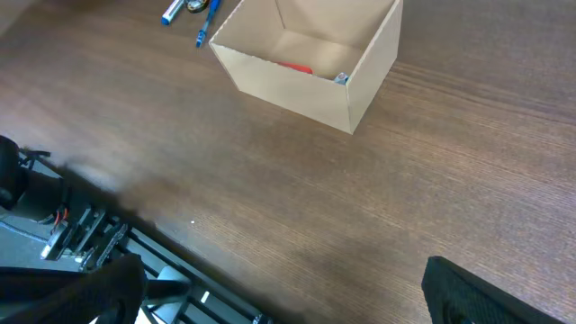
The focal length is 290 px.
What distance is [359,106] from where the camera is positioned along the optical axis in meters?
0.35

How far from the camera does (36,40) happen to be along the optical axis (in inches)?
26.56

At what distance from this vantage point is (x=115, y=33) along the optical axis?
0.60 meters

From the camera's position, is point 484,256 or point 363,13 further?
point 363,13

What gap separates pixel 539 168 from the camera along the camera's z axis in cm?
30.5

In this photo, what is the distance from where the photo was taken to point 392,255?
30.9 centimetres

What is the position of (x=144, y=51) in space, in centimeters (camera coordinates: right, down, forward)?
(-26.9, -20.9, 55.5)

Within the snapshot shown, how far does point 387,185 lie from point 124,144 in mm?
407

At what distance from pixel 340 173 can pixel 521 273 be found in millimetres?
200

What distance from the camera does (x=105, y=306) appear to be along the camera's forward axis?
75 mm

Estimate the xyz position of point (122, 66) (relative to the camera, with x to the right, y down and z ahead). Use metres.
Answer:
(-0.311, -0.181, 0.555)

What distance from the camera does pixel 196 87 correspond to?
0.48 m

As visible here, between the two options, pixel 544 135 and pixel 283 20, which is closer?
pixel 544 135

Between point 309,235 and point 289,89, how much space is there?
0.577 feet

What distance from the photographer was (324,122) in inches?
15.29

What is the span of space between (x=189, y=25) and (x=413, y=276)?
1.806 feet

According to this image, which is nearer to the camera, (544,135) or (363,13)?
(544,135)
